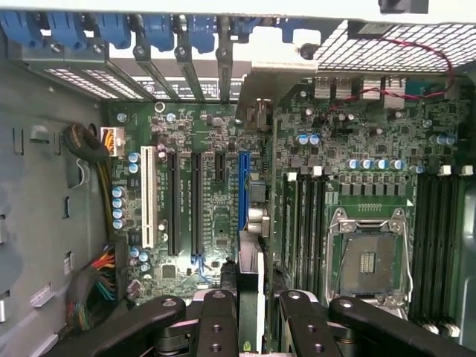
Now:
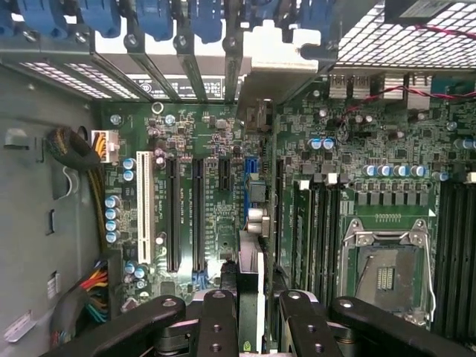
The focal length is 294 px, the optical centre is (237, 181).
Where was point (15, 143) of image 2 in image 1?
[38, 138]
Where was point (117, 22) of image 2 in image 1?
[128, 36]
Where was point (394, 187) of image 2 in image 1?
[375, 179]
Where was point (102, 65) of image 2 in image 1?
[113, 70]
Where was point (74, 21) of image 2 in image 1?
[92, 35]
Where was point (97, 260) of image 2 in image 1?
[105, 244]
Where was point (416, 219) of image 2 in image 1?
[395, 209]
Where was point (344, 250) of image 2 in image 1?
[329, 236]
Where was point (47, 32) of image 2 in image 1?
[70, 45]
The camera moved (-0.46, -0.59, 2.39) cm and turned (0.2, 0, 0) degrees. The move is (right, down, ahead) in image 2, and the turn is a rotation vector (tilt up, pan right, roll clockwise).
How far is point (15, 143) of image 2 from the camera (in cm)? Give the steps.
In image 1: (38, 138)
Lens distortion: small
Corrected for the turn = (38, 138) rotated by (-0.2, 0, 0) degrees = (38, 139)
Parallax in x = 38 - 15 = 23 px
Pixels from centre = 38 - 237 = -199 px
Depth = (focal length * move right - pixels from centre * move ahead) / parallax = (294 * (-0.46) - (-199) * 2.39) / 23 = (-135.24 - (-475.61)) / 23 = 340.37 / 23 = 14.8 cm
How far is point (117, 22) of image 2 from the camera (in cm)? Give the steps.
In image 1: (128, 36)
Lens distortion: small
Corrected for the turn = (128, 36) rotated by (-0.2, 0, 0) degrees = (128, 37)
Parallax in y = 37 - 22 = 15 px
Pixels from centre = 37 - 181 = -144 px
Depth = (focal length * move down - pixels from centre * move ahead) / parallax = (294 * (-0.59) - (-144) * 2.39) / 15 = (-173.46 - (-344.16)) / 15 = 170.7 / 15 = 11.4 cm
